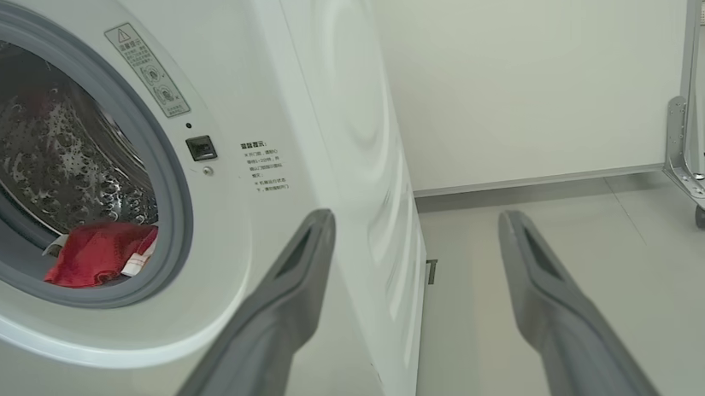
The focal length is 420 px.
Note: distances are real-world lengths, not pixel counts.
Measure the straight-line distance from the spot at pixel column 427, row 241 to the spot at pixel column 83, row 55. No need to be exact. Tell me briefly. 772 millimeters
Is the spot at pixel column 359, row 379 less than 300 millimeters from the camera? nope
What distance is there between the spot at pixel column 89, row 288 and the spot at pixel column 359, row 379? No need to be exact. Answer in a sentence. It comes to 314 millimeters.
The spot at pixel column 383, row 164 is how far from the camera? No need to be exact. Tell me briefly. 588 millimeters from the camera.
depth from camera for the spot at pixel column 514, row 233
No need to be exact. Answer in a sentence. Its depth is about 106 millimeters.
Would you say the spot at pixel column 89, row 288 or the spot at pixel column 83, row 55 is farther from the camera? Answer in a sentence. The spot at pixel column 89, row 288 is farther.
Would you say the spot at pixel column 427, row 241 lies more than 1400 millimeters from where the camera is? nope
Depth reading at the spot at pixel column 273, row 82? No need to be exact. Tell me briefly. Estimated at 322 millimeters.
